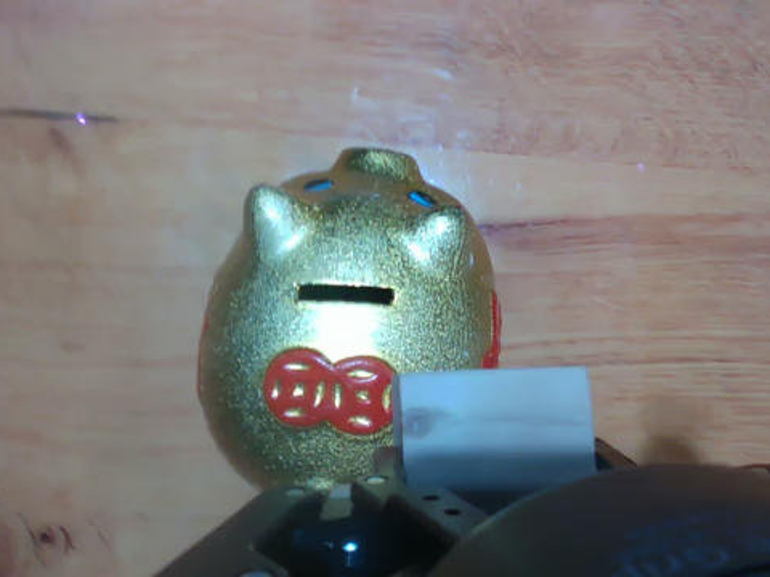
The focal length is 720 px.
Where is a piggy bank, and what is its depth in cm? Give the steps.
Pixel: (352, 298)
Edge pixels: (207, 417), (459, 204)
Size in the image = √((459 - 207)² + (417 - 204)²) = 330 px
True size ≈ 13.1 cm
Distance from the camera = focal length · true size / size in the image = 720 · 13.1 / 330 = 28.6 cm
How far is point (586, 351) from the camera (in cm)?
37.9
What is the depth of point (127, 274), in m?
0.391
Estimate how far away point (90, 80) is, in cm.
39.1
